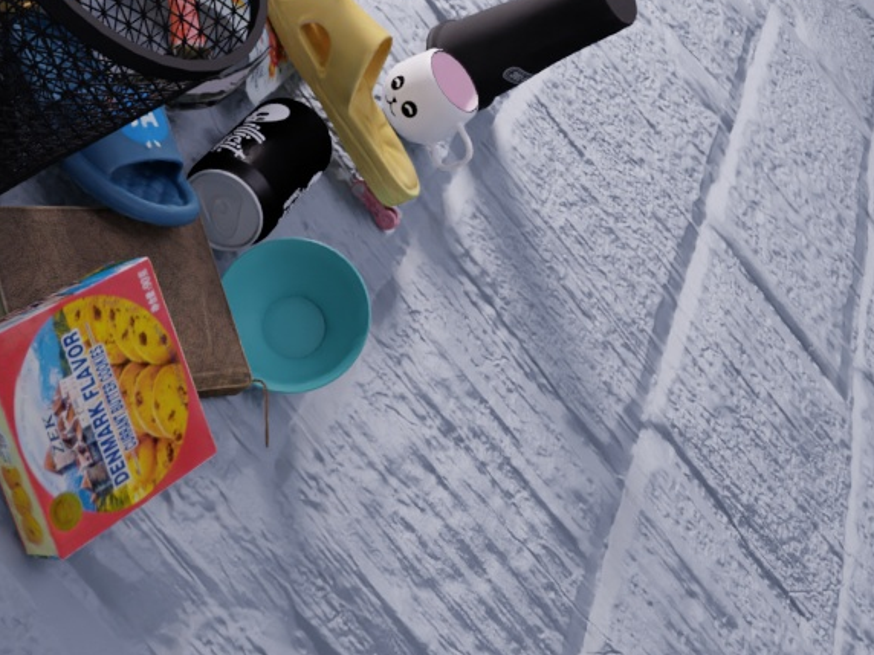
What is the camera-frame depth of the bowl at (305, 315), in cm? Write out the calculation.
Edges: (295, 237), (295, 394)
Actual size across the view ~ 12.1 cm
Size in pixels = 394 - 237 = 157 px
Focal length ~ 1400 px
Distance = focal length * actual size / size in pixels = 1400 * 12.1 / 157 = 107.9 cm
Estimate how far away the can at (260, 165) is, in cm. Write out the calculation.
Edges: (205, 232), (326, 121)
Actual size across the view ~ 13.4 cm
Size in pixels = sqrt((326 - 205)**2 + (232 - 121)**2) = 164 px
Distance = focal length * actual size / size in pixels = 1400 * 13.4 / 164 = 114.4 cm
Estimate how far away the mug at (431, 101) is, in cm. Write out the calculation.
Edges: (437, 47), (437, 167)
Actual size across the view ~ 11.8 cm
Size in pixels = 167 - 47 = 120 px
Distance = focal length * actual size / size in pixels = 1400 * 11.8 / 120 = 137.7 cm
